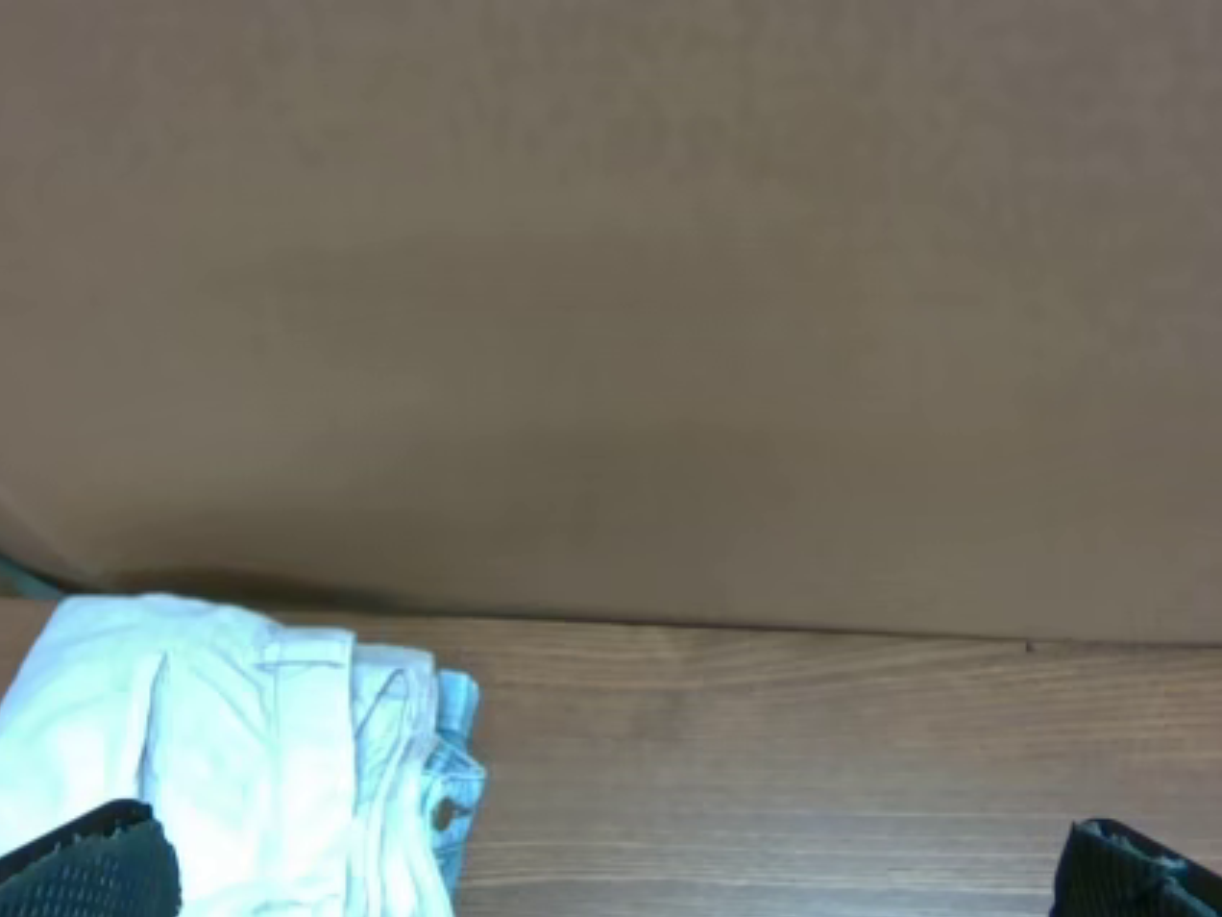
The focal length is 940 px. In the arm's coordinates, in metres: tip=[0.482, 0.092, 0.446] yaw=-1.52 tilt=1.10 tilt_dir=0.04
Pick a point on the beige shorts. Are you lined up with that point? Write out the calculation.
Beige shorts: at (223, 823)
Where the gripper would land if lowered vertically: below the picture
Offset right in the picture: about -0.186 m
Offset up in the picture: about 0.130 m
Picture right, in the arm's axes = (cos(yaw), sin(yaw)) = (cos(-1.52), sin(-1.52)) = (0.051, -0.999)
Picture up, in the arm's axes = (-sin(yaw), cos(yaw)) = (0.999, 0.051)
Move = offset right * picture right + offset up * picture up = -0.186 * (0.051, -0.999) + 0.130 * (0.999, 0.051) = (0.120, 0.192) m
New position = tip + move = (0.482, 0.092) + (0.120, 0.192) = (0.602, 0.284) m
Distance to move = sqrt(0.120^2 + 0.192^2) = 0.226 m
Lined up (within 0.02 m)? 0.226 >= 0.02, so no
